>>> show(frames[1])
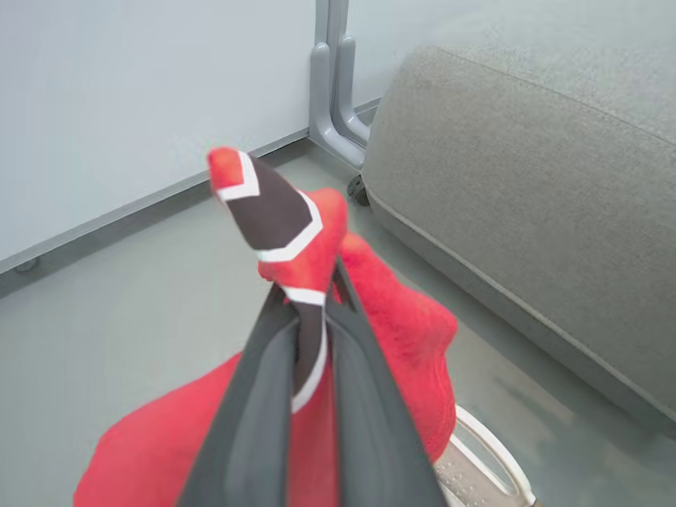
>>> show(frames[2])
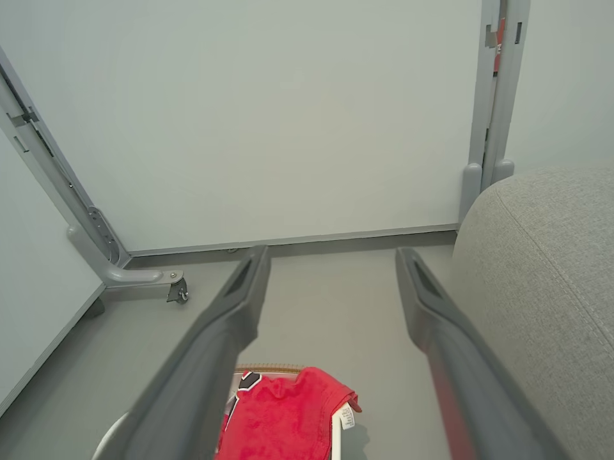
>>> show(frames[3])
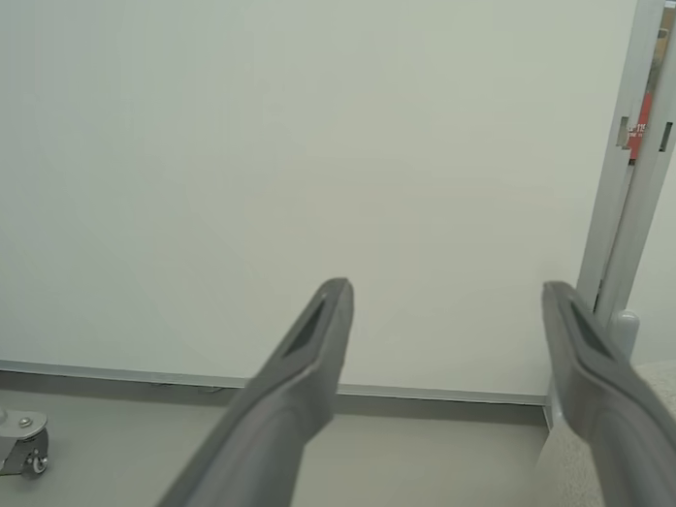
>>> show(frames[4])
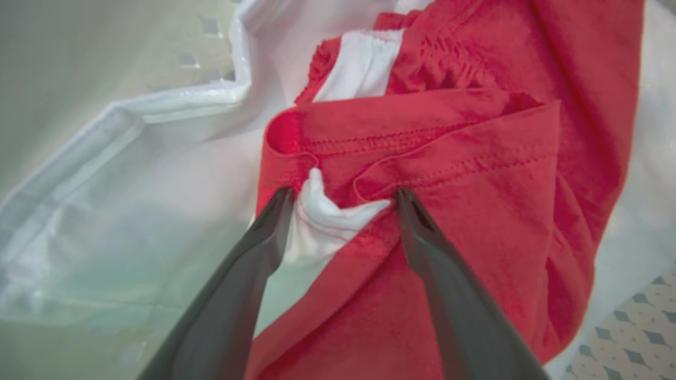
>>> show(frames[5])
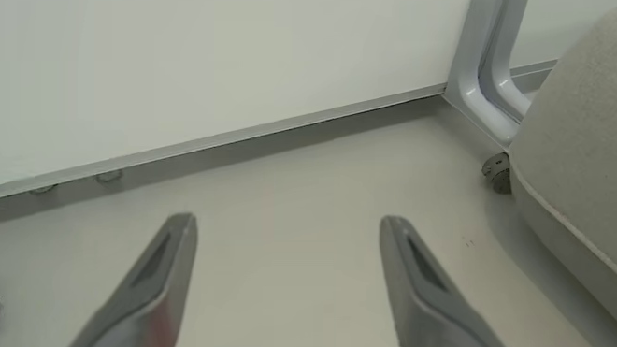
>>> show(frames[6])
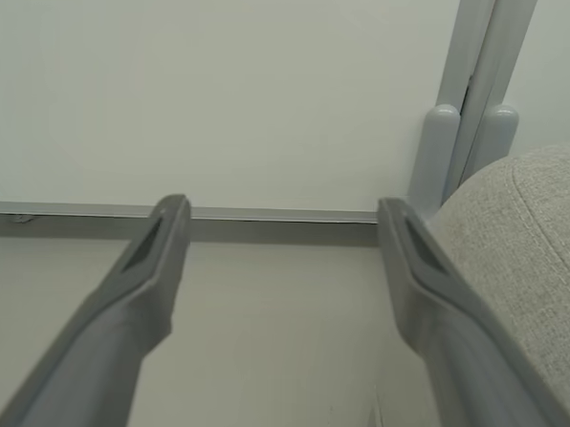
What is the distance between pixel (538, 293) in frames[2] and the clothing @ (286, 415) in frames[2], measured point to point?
The segment joining pixel (538, 293) in frames[2] and the clothing @ (286, 415) in frames[2] has a length of 33.8 centimeters.
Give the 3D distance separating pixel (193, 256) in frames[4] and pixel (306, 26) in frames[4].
The direct distance between pixel (193, 256) in frames[4] and pixel (306, 26) in frames[4] works out to 10.4 centimeters.
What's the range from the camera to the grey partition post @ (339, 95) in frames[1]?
Measured from the camera, the grey partition post @ (339, 95) in frames[1] is 69.2 centimeters away.
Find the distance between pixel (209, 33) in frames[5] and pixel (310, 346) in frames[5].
The direct distance between pixel (209, 33) in frames[5] and pixel (310, 346) in frames[5] works out to 38.3 centimeters.
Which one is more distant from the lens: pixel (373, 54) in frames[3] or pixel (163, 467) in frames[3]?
As for pixel (373, 54) in frames[3] and pixel (163, 467) in frames[3], the farther away is pixel (163, 467) in frames[3].
